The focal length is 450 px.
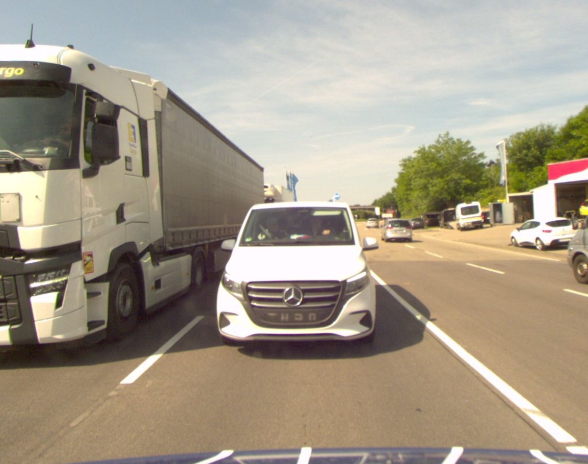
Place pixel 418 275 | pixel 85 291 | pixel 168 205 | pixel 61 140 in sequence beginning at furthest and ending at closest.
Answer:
pixel 418 275 → pixel 168 205 → pixel 61 140 → pixel 85 291

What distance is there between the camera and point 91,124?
5.13 metres

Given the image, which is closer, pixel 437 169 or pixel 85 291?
pixel 85 291

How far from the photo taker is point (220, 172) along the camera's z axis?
1197 centimetres

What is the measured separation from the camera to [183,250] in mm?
8805

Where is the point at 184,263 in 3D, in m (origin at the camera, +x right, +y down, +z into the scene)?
(-2.17, 0.61, 8.89)

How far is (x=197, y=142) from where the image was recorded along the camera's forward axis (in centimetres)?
972

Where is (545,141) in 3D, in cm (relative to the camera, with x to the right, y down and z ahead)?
(2693, -965, 4709)

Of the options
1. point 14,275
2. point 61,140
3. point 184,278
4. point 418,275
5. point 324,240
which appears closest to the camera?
point 14,275

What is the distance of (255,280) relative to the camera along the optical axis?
16.6 feet

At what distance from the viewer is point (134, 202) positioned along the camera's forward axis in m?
6.47

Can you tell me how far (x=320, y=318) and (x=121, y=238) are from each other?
297cm

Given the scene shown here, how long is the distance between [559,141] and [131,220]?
164 ft

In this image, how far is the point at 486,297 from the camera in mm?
9304

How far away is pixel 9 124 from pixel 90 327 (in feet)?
10.0

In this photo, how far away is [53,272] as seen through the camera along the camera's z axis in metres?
4.86

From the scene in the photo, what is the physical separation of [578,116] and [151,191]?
4884cm

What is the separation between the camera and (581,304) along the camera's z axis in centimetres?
839

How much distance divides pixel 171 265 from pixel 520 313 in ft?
20.5

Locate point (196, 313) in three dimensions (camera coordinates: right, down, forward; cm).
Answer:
(-183, 152, 845)

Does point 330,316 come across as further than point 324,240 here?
No

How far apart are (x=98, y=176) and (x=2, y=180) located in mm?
1097

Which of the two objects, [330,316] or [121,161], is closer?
[330,316]
